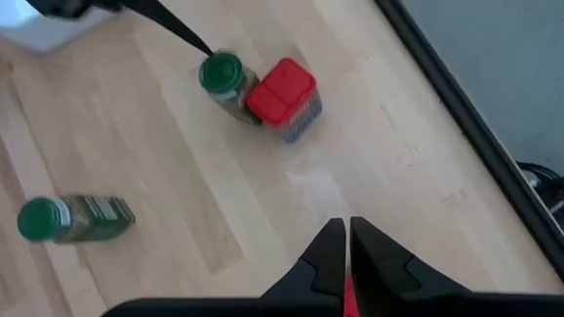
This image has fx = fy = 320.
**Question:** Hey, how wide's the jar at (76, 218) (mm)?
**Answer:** Approx. 51 mm.

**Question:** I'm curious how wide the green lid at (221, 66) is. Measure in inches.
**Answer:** Approx. 1.7 in.

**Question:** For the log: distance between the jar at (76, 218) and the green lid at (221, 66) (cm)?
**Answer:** Approx. 21.6 cm.

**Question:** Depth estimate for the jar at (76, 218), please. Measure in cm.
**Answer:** Approx. 32.0 cm.

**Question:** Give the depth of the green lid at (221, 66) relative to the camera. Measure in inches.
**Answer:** Approx. 11.7 in.

